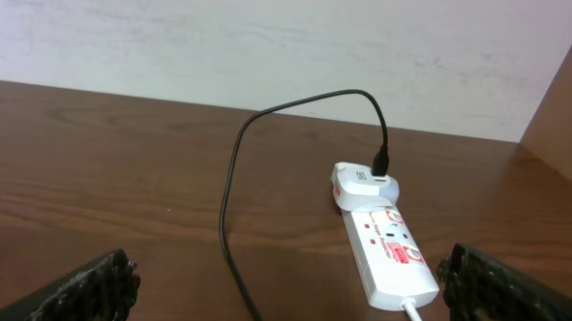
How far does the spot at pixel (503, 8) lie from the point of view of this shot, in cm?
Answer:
The depth is 54.6 cm.
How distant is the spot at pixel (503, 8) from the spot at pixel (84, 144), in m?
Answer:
My estimate is 0.713 m.
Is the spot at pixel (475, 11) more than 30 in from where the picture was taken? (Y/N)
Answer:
N.
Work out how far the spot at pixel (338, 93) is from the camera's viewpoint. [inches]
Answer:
Looks like 23.6 in.
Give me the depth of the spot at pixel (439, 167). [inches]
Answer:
It's 20.4 in away.
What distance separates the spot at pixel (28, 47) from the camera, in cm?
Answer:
Somewhere near 53.9 cm.
